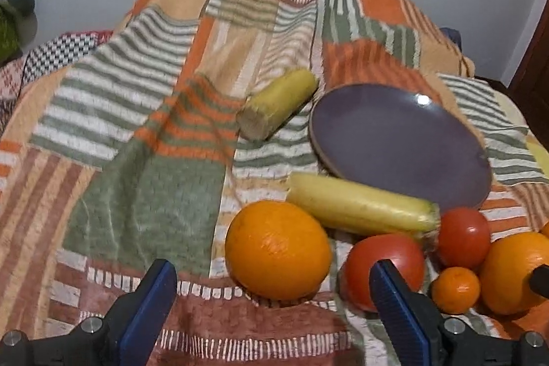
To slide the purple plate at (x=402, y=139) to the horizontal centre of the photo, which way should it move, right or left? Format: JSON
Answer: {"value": "left"}
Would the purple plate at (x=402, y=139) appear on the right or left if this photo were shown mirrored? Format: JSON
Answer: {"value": "left"}
